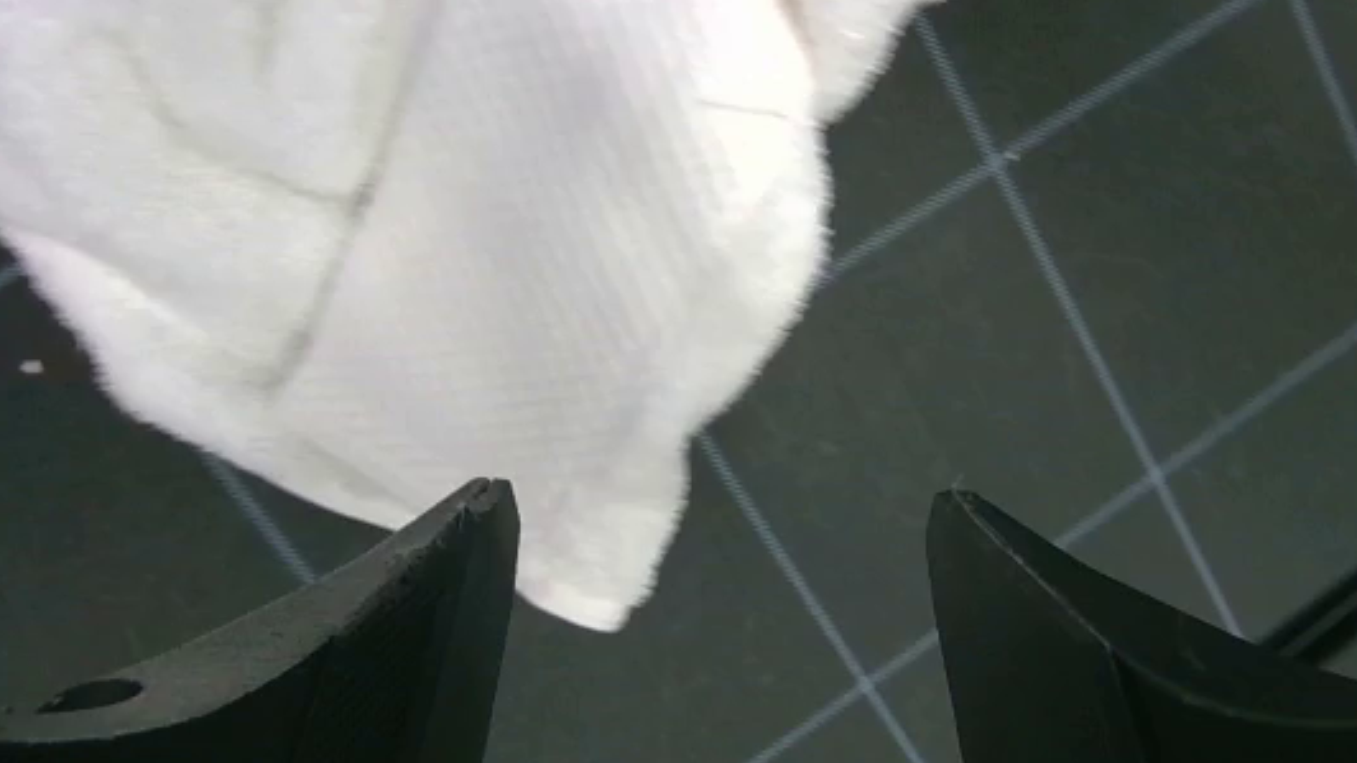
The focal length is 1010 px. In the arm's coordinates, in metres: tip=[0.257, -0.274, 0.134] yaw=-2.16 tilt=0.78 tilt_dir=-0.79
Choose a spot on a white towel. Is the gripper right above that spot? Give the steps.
White towel: pixel (388, 100)
Spot straight below the gripper: (635, 404)
Error right in the image ≈ -0.054 m
Error up in the image ≈ 0.068 m
Image right, in the arm's axes = (cos(yaw), sin(yaw)) = (cos(-2.16), sin(-2.16)) = (-0.556, -0.831)
Image up, in the arm's axes = (-sin(yaw), cos(yaw)) = (0.831, -0.556)
Move = error right * image right + error up * image up = -0.054 * (-0.556, -0.831) + 0.068 * (0.831, -0.556) = (0.087, 0.007) m
Target = tip + move = (0.257, -0.274) + (0.087, 0.007) = (0.344, -0.267) m
Length of the move = sqrt(0.087^2 + 0.007^2) = 0.087 m
Lined up (within 0.02 m)? 0.087 >= 0.02, so no
